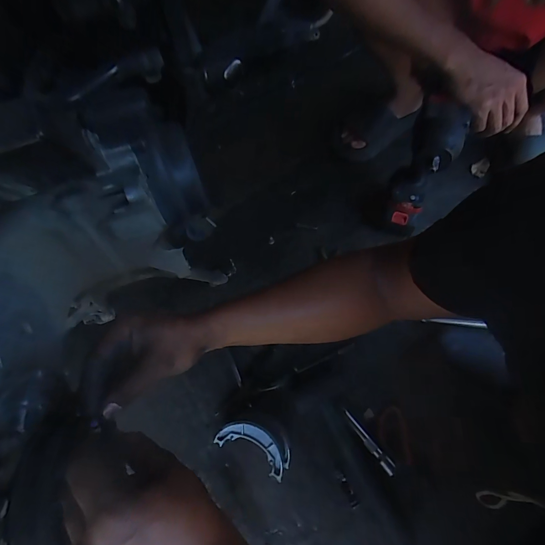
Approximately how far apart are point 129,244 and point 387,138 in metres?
0.65

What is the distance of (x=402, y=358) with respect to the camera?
1.823 ft

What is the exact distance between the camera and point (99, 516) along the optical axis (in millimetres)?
209

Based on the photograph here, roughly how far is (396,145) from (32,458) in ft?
2.89

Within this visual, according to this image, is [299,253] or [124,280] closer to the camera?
[124,280]

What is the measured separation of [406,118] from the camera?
828 mm

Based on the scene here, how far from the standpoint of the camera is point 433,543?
1.597ft

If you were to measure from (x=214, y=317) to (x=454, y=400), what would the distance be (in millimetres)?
408

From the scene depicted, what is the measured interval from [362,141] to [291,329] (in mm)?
597

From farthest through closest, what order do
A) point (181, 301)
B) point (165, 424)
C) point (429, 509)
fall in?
1. point (181, 301)
2. point (165, 424)
3. point (429, 509)

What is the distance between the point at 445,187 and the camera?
82.2 centimetres

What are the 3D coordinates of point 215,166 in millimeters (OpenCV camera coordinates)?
(-140, -261, 842)

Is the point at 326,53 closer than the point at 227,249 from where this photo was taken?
No

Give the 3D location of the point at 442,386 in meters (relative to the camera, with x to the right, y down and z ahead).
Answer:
(0.261, 0.175, 0.536)

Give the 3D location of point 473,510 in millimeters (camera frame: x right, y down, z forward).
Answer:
(273, 324, 475)

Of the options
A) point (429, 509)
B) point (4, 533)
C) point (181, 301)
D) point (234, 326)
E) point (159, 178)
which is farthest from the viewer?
point (181, 301)

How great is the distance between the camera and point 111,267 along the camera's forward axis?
0.48 m

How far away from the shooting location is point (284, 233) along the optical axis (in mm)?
736

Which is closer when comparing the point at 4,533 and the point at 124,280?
the point at 4,533

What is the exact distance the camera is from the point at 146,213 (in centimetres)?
39.4

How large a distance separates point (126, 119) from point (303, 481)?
565 millimetres

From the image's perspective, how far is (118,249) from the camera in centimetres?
45.7

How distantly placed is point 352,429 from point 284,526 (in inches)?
6.93
